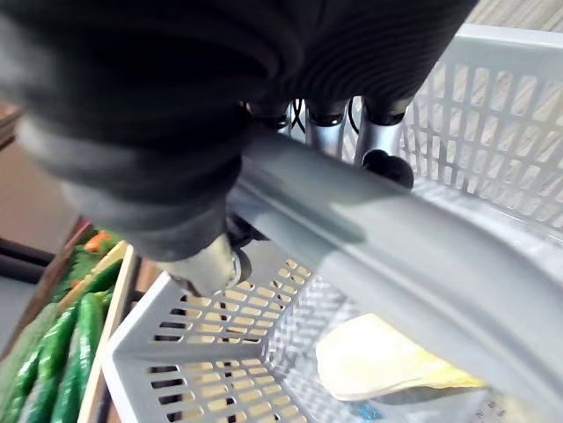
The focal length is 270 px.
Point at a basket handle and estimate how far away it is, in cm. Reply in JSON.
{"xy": [369, 229], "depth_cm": 6.6}
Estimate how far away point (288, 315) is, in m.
0.338
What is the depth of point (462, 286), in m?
0.059
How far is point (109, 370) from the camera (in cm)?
20.2
